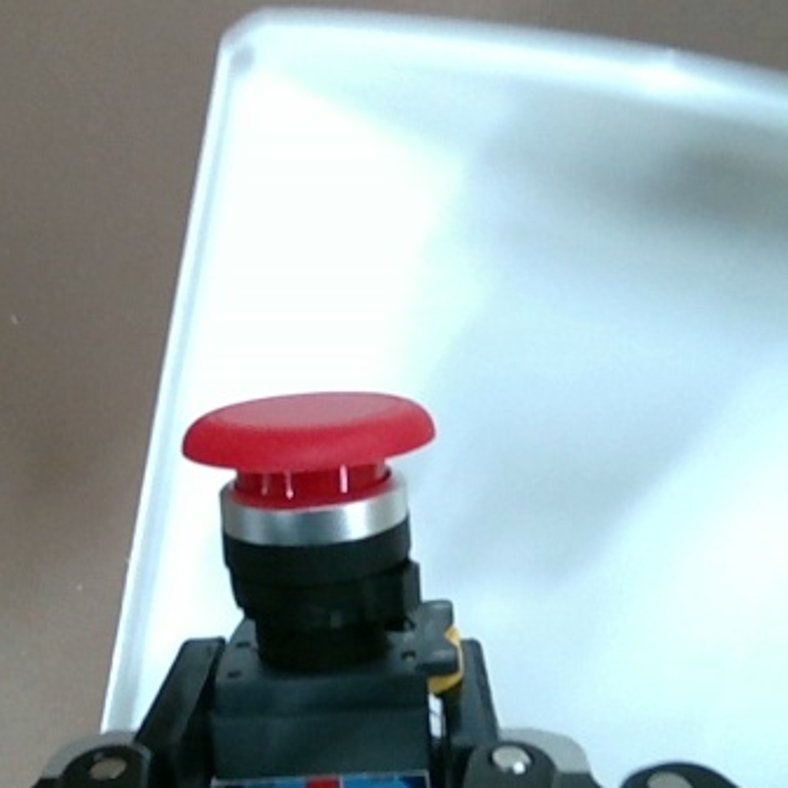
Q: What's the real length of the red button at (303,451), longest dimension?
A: about 3.6 cm
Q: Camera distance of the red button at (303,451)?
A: about 13.3 cm
